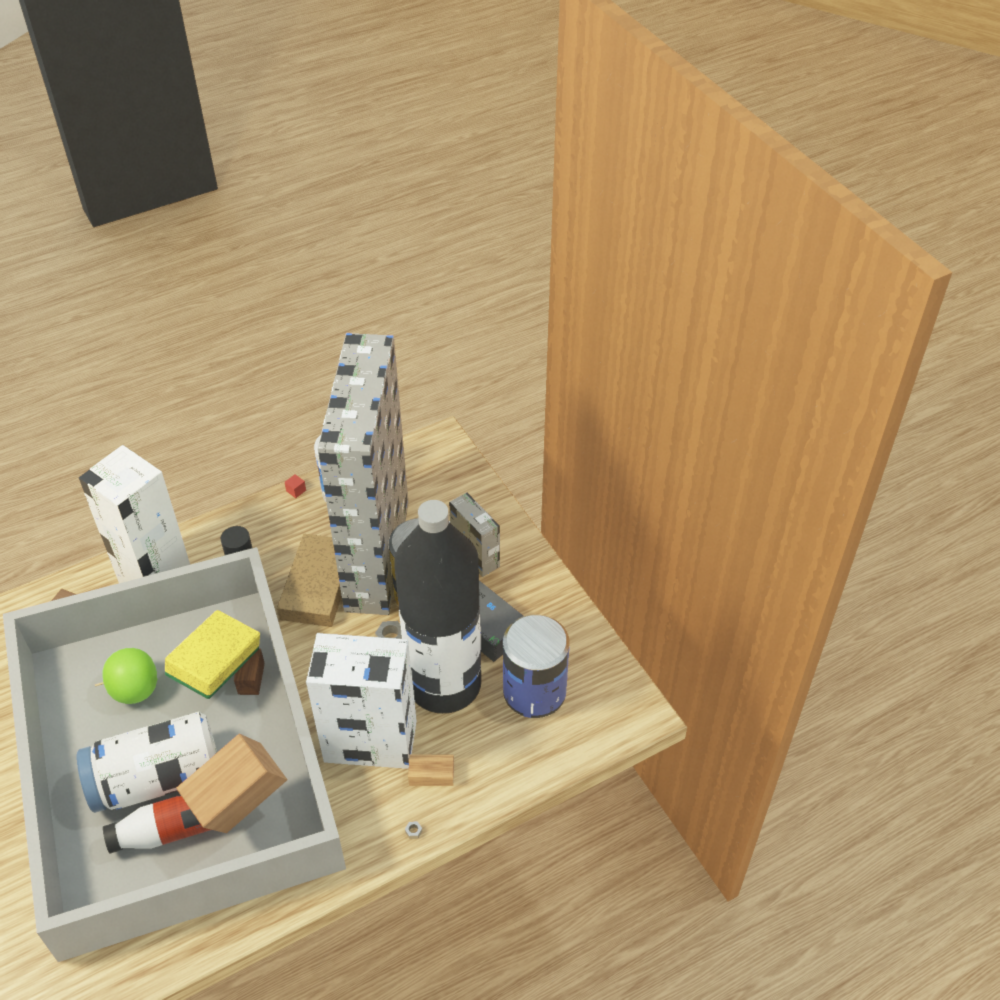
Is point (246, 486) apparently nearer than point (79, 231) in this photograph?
Yes

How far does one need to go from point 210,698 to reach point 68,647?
196mm

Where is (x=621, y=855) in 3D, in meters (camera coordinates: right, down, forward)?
(0.198, 0.579, 2.025)

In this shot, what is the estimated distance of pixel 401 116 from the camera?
345.0 centimetres

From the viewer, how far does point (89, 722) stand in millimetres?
1434

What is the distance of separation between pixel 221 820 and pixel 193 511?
51.96 inches

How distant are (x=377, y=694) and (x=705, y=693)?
62.7 cm

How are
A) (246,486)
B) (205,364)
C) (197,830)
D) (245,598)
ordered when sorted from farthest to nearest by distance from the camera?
(205,364) > (246,486) > (245,598) > (197,830)

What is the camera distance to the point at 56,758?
4.607 ft

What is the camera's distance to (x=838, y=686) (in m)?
2.235

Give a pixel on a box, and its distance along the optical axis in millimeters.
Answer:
[312,584], 1536 millimeters

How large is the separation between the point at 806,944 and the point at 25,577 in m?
1.564

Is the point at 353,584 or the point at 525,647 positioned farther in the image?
the point at 353,584

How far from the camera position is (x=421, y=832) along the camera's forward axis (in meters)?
1.346

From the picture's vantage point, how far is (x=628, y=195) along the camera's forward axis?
1.419 meters

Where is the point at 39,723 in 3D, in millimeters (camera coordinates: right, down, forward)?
(-529, 257, 1428)

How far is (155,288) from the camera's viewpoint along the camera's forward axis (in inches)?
116.82

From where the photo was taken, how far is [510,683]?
4.608ft
